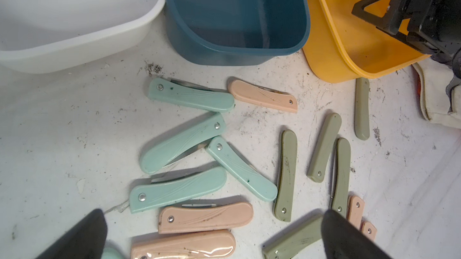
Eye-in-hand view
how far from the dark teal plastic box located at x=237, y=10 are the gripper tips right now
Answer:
The gap is 25.5 cm.
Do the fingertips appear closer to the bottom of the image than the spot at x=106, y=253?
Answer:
No.
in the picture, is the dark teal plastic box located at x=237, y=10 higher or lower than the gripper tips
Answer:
In the picture, the dark teal plastic box located at x=237, y=10 appears higher than the gripper tips.
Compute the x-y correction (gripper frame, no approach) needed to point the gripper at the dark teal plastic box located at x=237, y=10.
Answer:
You'd move 2.8 cm right and 6.0 cm up.
